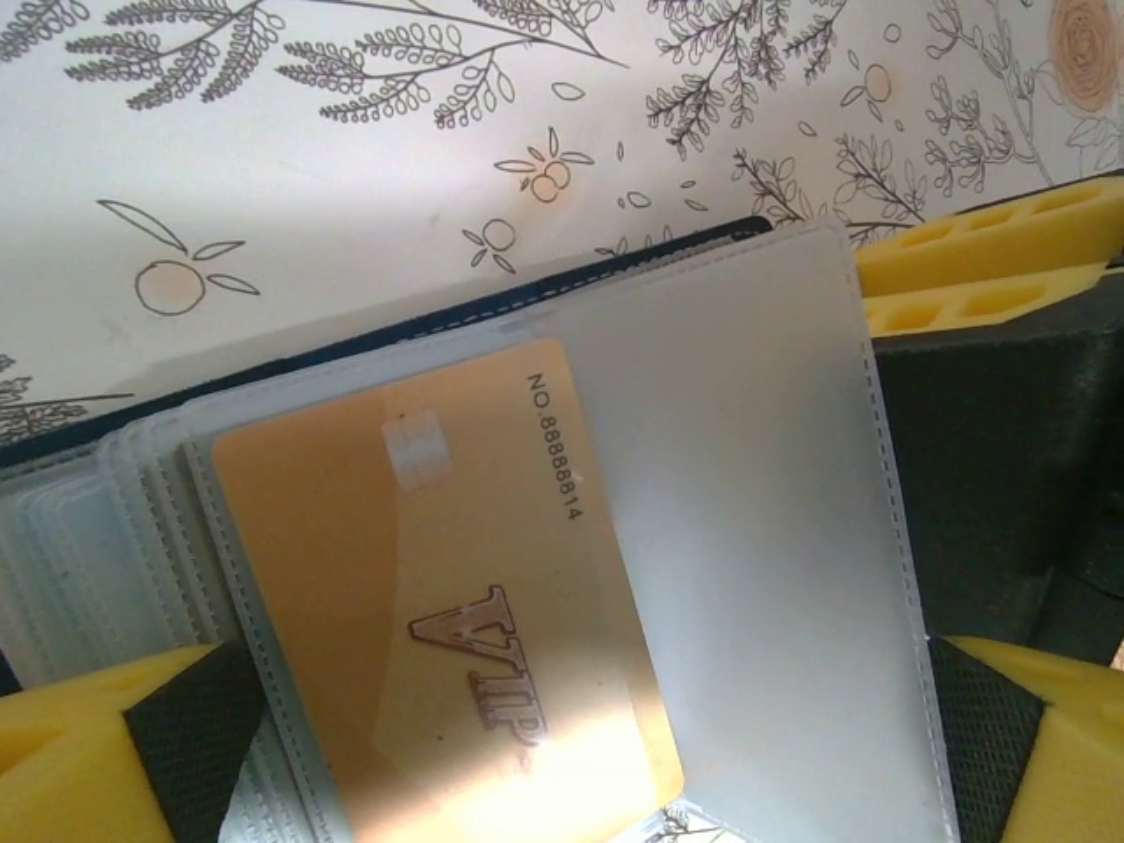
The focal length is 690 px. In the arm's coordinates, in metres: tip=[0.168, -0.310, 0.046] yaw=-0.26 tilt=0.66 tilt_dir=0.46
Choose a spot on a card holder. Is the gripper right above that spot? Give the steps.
Card holder: at (773, 476)
Going straight down, the gripper lands at: (562, 660)
Gap right in the image ≈ 0.029 m
Gap up in the image ≈ 0.025 m
Image right, in the arm's axes = (cos(yaw), sin(yaw)) = (cos(-0.26), sin(-0.26)) = (0.966, -0.257)
Image up, in the arm's axes = (-sin(yaw), cos(yaw)) = (0.257, 0.966)
Move = gap right · image right + gap up · image up = 0.029 · (0.966, -0.257) + 0.025 · (0.257, 0.966) = (0.034, 0.017) m
Goal = tip + move = (0.168, -0.310) + (0.034, 0.017) = (0.202, -0.293) m
Length of the move = √(0.034² + 0.017²) = 0.038 m
Lined up (within 0.02 m)? 0.038 ≥ 0.02, so no
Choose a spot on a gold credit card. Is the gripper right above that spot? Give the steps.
Gold credit card: at (441, 615)
Going straight down, the gripper lands at: (562, 660)
Gap right in the image ≈ -0.017 m
Gap up in the image ≈ 0.009 m
Image right, in the arm's axes = (cos(yaw), sin(yaw)) = (cos(-0.26), sin(-0.26)) = (0.966, -0.257)
Image up, in the arm's axes = (-sin(yaw), cos(yaw)) = (0.257, 0.966)
Move = gap right · image right + gap up · image up = -0.017 · (0.966, -0.257) + 0.009 · (0.257, 0.966) = (-0.014, 0.013) m
Goal = tip + move = (0.168, -0.310) + (-0.014, 0.013) = (0.154, -0.297) m
Length of the move = √((-0.014)² + 0.013²) = 0.019 m
Lined up (within 0.02 m)? 0.019 < 0.02, so yes
